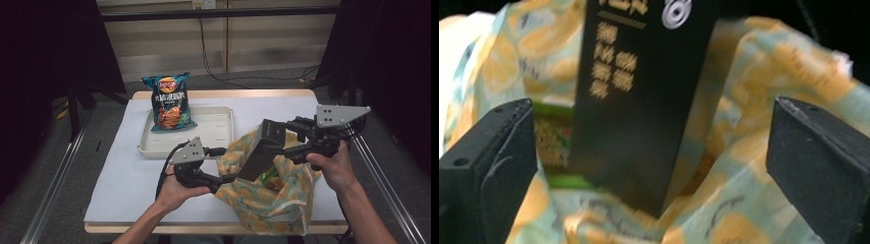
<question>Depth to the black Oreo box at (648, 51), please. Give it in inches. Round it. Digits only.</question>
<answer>5</answer>
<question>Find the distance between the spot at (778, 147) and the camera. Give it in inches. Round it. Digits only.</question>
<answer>4</answer>
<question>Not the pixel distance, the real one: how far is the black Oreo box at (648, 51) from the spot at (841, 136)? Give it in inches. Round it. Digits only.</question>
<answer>3</answer>
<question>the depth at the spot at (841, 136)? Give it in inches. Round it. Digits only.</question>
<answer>3</answer>
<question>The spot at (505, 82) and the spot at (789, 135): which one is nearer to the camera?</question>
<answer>spot at (789, 135)</answer>
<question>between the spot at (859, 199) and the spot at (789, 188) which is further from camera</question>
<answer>spot at (789, 188)</answer>
